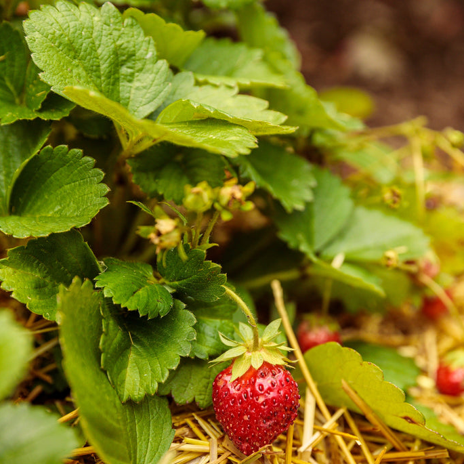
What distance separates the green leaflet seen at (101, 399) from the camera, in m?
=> 0.242 meters.
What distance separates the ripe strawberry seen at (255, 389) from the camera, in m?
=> 0.256 meters.
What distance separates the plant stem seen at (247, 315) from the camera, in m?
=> 0.255 meters.
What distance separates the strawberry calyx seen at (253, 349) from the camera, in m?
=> 0.262 meters.
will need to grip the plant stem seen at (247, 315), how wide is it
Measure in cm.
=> 0.2 centimeters.
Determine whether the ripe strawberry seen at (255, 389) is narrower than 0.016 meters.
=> No.
